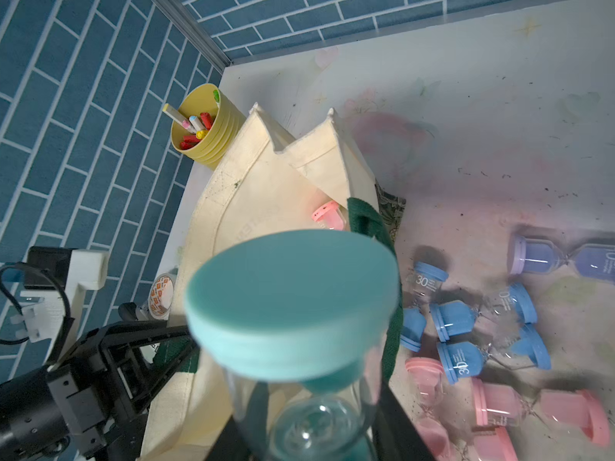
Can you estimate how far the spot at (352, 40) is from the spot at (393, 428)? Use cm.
62.4 cm
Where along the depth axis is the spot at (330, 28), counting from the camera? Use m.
0.554 m
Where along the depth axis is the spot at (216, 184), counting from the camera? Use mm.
278 mm
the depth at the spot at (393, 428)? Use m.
0.059 m
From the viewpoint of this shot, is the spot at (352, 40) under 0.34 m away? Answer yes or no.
No
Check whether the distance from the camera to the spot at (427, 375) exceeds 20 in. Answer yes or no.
No
